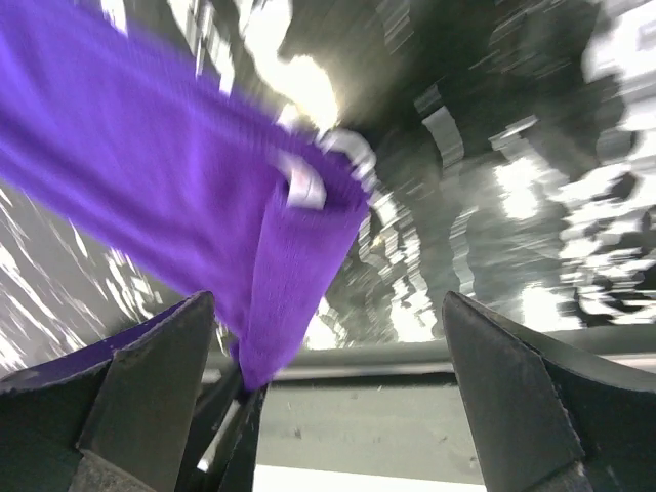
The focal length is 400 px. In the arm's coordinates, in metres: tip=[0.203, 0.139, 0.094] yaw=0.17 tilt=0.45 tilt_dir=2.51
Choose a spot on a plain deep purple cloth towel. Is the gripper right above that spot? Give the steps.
Plain deep purple cloth towel: pixel (133, 146)
Where the gripper would land: (377, 208)
Offset right in the image ≈ -0.146 m
Offset up in the image ≈ 0.024 m
Image right, in the arm's axes = (cos(yaw), sin(yaw)) = (cos(0.17), sin(0.17)) = (0.986, 0.169)
Image up, in the arm's axes = (-sin(yaw), cos(yaw)) = (-0.169, 0.986)
Move = offset right × image right + offset up × image up = -0.146 × (0.986, 0.169) + 0.024 × (-0.169, 0.986) = (-0.148, -0.001) m
Goal = tip + move = (0.203, 0.139) + (-0.148, -0.001) = (0.055, 0.138) m
Distance to move = √((-0.148)² + (-0.001)²) = 0.148 m
Lined up (within 0.02 m)? 0.148 ≥ 0.02, so no
